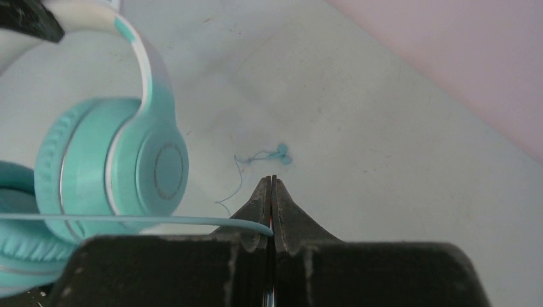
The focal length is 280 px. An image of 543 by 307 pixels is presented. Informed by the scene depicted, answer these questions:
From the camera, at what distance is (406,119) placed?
55.1 centimetres

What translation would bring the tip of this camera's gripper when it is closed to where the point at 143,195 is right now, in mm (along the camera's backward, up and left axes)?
(0, -6, 70)

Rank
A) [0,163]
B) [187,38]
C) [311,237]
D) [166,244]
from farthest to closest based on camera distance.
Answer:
[187,38]
[0,163]
[311,237]
[166,244]

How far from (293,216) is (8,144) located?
46.1 cm

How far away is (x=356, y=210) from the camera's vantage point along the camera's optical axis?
1.465 feet

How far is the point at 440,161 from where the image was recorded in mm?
529

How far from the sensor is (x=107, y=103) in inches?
6.13

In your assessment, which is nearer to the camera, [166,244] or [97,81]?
[166,244]

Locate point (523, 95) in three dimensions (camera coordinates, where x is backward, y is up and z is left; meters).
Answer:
(-0.537, 0.114, -0.491)

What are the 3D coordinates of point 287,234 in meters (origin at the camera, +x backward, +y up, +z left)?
(-0.075, -0.022, -0.004)

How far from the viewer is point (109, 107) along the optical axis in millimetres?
153

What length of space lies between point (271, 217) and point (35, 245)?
0.16 metres

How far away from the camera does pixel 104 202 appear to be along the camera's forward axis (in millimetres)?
139

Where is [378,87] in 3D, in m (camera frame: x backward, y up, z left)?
(-0.570, 0.137, -0.216)

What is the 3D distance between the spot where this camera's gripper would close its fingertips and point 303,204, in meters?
0.29

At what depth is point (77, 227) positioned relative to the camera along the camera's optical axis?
0.14 metres

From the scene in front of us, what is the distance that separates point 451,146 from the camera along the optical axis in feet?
1.81

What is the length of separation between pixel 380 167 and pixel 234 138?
26.2 centimetres

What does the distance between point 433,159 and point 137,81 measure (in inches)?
21.65

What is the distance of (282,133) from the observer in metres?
0.47

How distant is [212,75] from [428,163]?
43.3 cm

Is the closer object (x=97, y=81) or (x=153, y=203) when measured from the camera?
(x=153, y=203)

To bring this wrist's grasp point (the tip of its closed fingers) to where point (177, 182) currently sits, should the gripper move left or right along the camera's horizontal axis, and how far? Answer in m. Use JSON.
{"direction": "left", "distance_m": 0.062}

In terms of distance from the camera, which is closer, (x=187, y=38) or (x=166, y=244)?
(x=166, y=244)

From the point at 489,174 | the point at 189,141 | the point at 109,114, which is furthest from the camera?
the point at 489,174

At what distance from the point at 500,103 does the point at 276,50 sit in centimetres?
48.0

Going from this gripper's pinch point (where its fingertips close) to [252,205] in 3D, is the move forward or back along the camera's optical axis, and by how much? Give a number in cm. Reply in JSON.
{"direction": "back", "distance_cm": 4.7}
